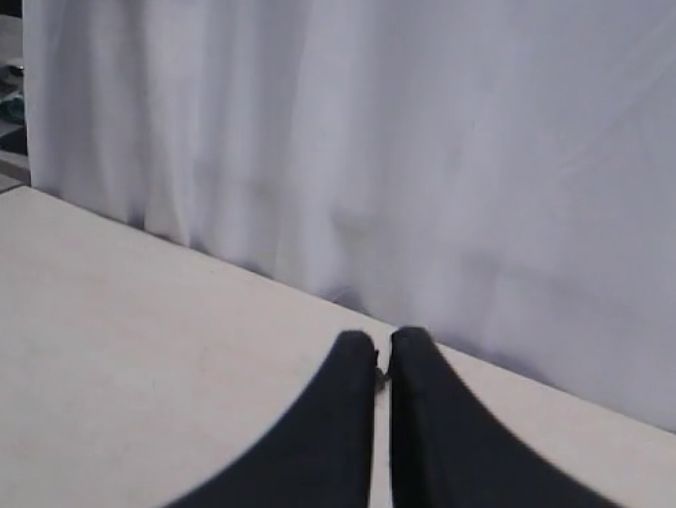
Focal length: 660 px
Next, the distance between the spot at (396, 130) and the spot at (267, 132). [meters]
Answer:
0.158 m
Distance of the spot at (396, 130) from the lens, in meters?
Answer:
0.674 m
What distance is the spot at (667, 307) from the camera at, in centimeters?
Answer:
62.4 cm
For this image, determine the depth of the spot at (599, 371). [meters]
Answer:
0.684 m
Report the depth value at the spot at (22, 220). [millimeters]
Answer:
887 mm
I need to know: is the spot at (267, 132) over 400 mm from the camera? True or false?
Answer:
True
